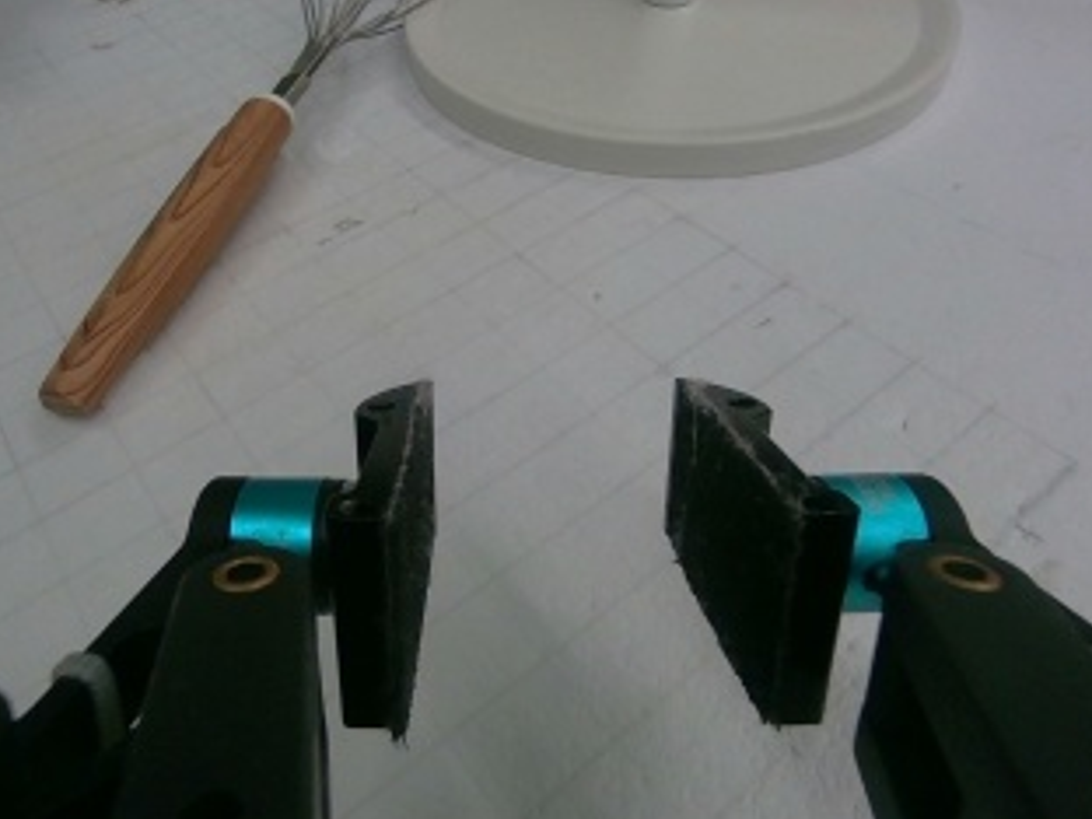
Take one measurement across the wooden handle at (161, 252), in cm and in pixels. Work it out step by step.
Real size ≈ 1.8 cm
Edge pixels: (140, 237), (196, 277)
Size in the image = √((196 − 140)² + (277 − 237)²) = 69 px
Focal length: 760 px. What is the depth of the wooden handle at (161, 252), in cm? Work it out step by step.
Depth = focal length × real size ÷ size in the image = 760 × 1.8 ÷ 69 = 19.8 cm
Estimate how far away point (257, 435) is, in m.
0.188
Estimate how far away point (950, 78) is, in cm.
26.7
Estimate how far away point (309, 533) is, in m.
0.077
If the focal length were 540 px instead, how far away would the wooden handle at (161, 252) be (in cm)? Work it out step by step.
Depth = focal length × real size ÷ size in the image = 540 × 1.8 ÷ 69 = 14.1 cm
